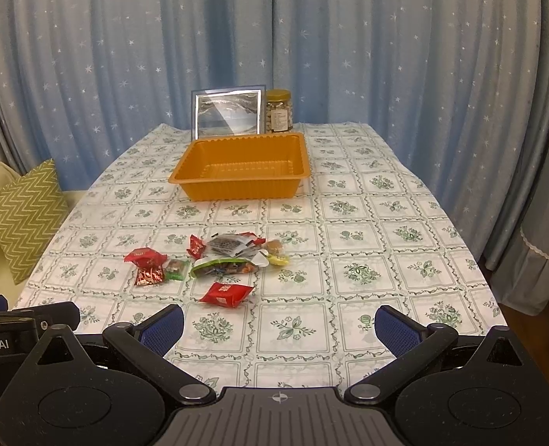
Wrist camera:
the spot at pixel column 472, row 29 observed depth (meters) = 0.72
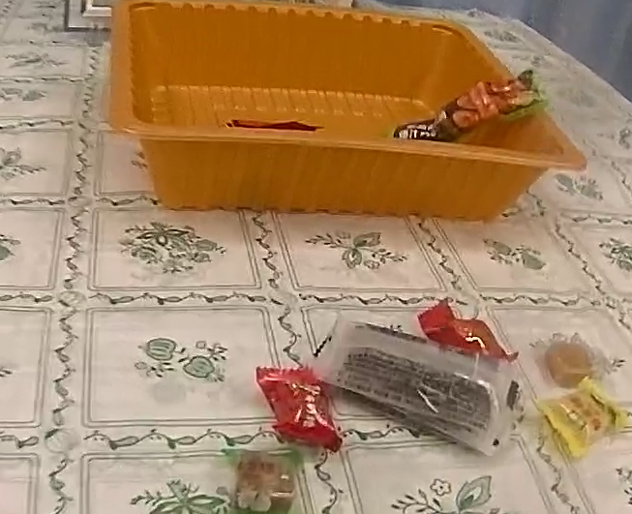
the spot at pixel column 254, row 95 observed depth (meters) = 0.53
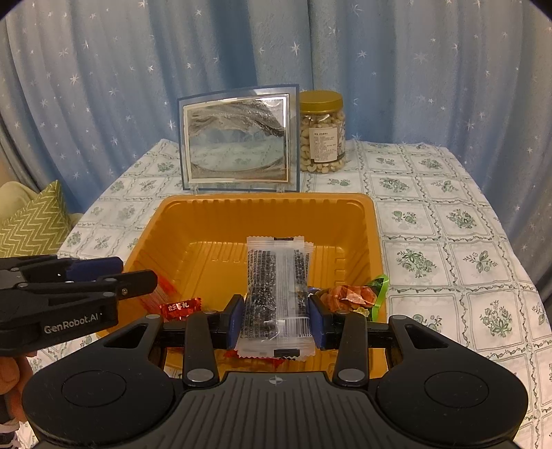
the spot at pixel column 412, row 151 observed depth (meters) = 0.49
